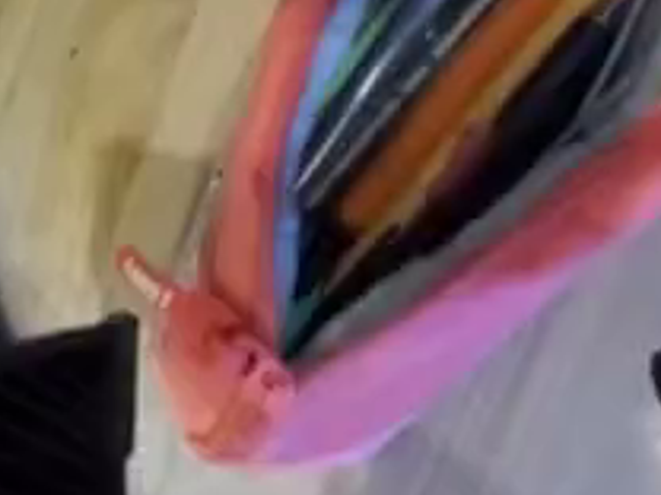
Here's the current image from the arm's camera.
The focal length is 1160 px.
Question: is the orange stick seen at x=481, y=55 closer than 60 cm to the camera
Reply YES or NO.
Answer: YES.

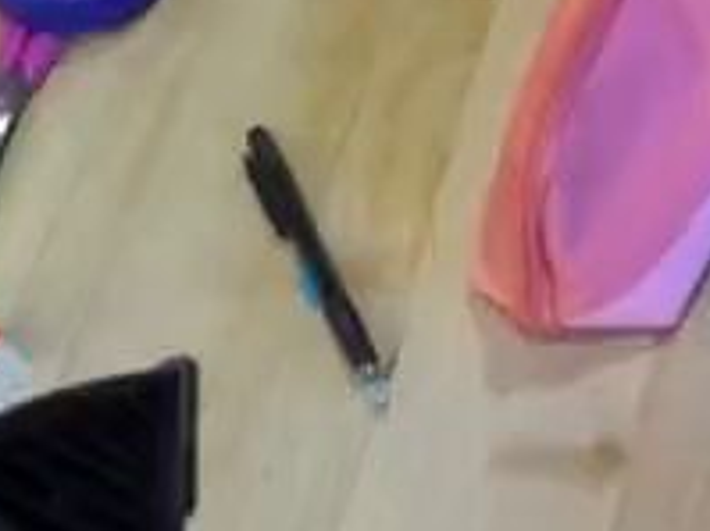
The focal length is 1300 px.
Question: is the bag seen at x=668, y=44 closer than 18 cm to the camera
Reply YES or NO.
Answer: NO.

